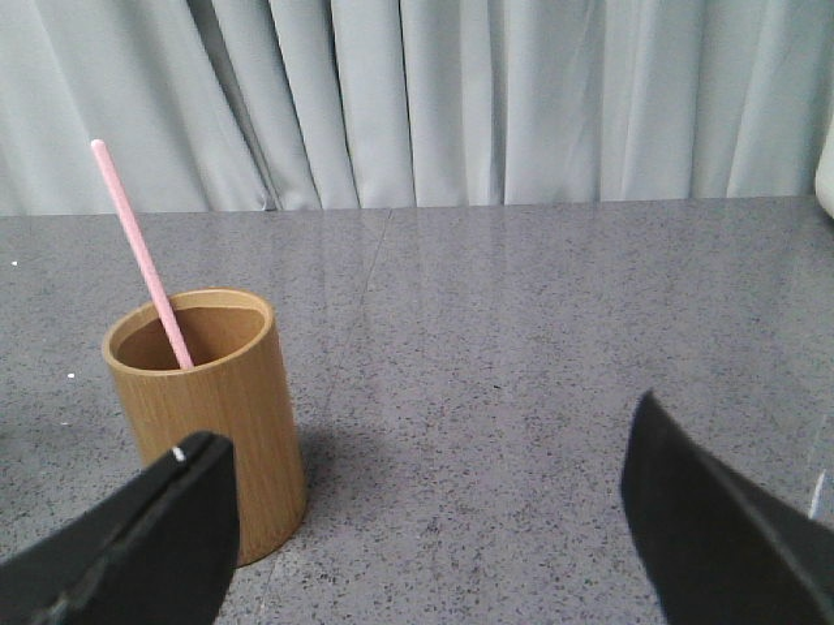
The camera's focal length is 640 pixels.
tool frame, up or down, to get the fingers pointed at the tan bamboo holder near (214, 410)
Down
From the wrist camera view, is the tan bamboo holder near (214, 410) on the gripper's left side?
Yes
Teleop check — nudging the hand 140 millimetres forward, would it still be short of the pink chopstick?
Yes
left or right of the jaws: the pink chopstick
left
